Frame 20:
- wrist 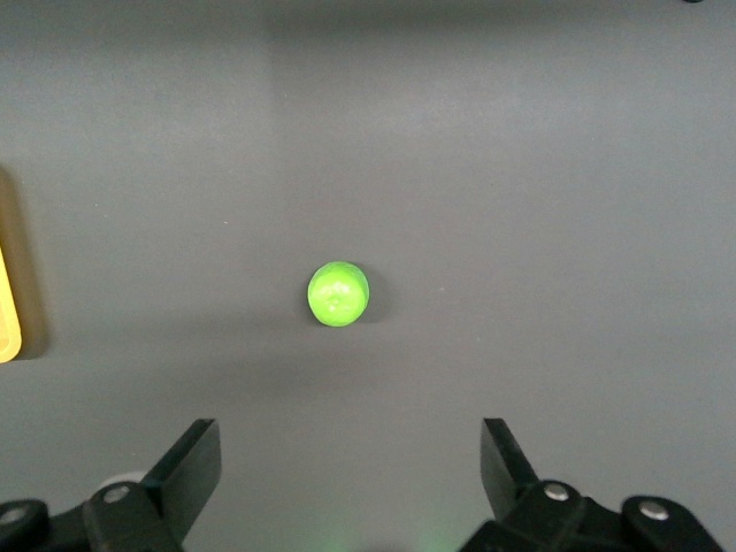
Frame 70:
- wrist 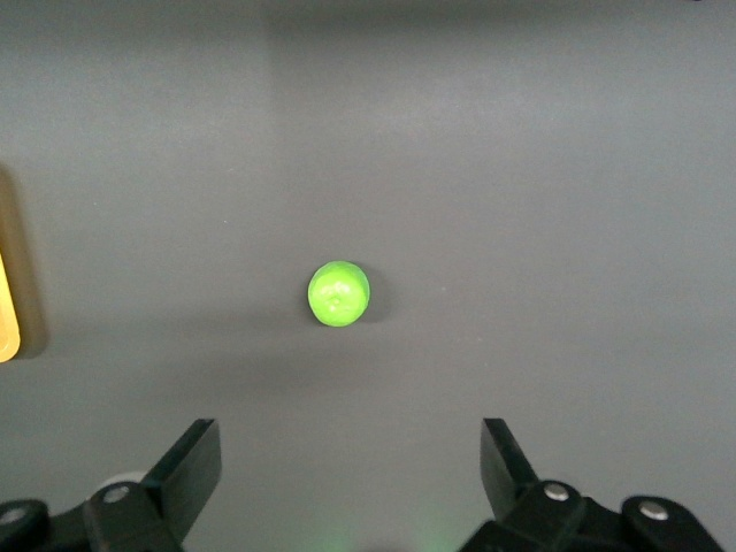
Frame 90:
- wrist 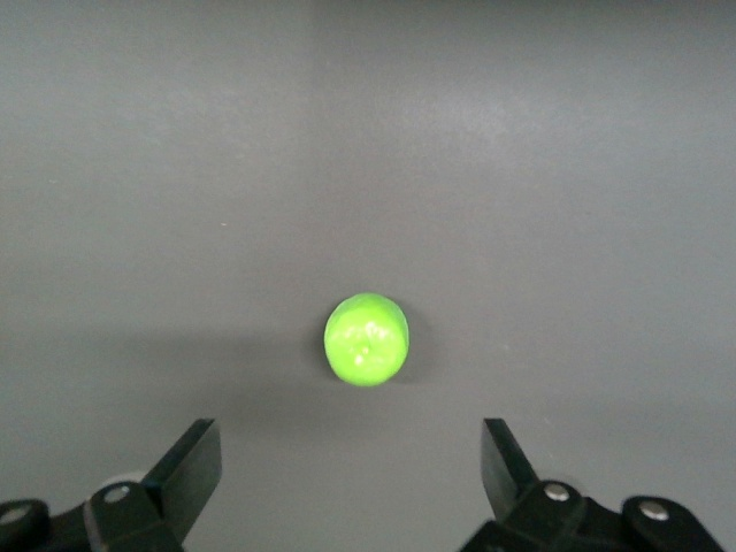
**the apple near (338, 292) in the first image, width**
7.5 cm

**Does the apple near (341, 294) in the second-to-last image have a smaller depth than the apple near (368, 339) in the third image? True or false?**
False

